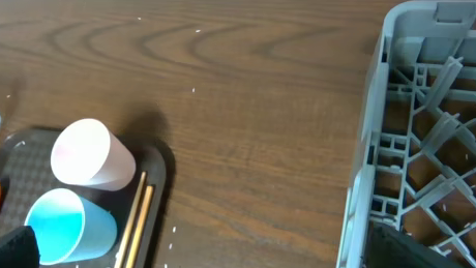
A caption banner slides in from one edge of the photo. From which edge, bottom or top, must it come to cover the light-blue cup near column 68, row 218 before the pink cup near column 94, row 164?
bottom
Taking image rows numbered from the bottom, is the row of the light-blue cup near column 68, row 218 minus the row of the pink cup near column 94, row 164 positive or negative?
negative
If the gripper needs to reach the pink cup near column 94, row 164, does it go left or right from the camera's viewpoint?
left
